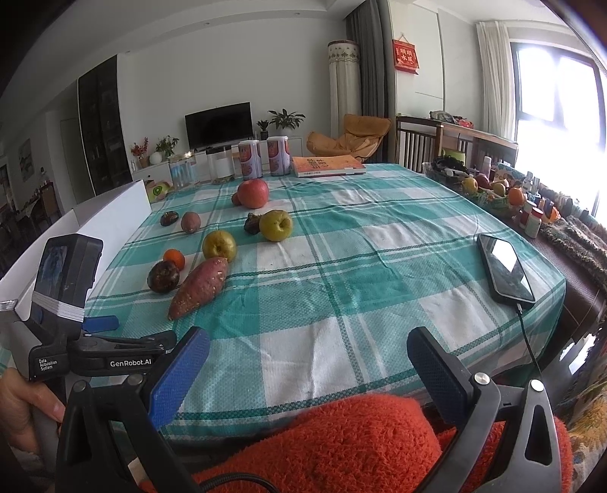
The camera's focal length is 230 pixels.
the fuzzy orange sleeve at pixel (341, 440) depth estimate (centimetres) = 10
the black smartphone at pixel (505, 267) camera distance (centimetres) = 25
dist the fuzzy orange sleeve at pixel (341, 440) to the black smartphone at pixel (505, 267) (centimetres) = 32
